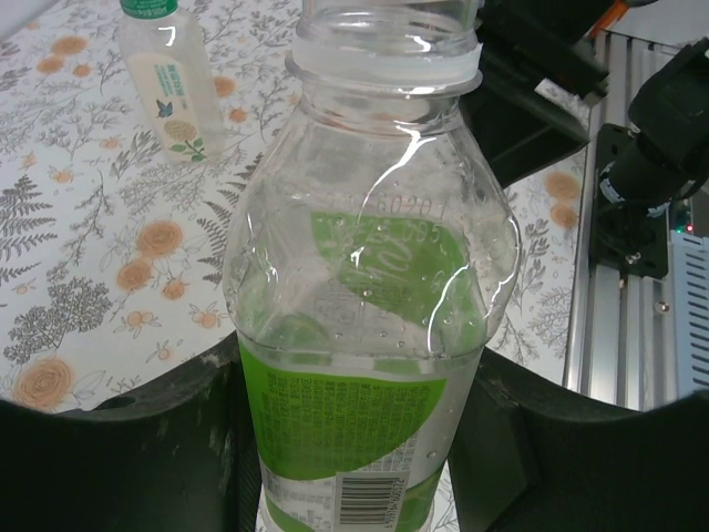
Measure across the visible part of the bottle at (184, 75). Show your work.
Physical size ≈ 6.4 cm
Edges: (137, 86), (210, 69)
Size in pixels = sqrt((210 - 137)^2 + (86 - 69)^2) = 75 px
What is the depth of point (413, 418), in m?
0.085
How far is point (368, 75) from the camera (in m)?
0.067
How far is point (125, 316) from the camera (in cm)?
35.7
